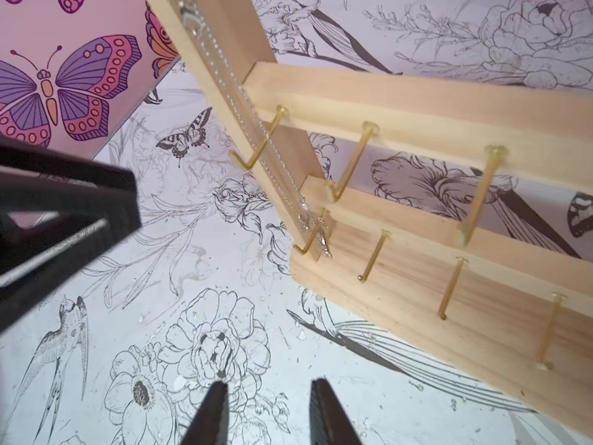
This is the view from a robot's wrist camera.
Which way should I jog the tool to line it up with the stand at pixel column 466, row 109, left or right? Right.
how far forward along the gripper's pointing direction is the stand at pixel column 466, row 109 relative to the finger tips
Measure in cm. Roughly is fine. 4 cm.
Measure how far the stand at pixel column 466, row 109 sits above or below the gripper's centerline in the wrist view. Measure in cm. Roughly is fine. 7 cm up.
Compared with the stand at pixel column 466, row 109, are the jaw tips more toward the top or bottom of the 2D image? Bottom.
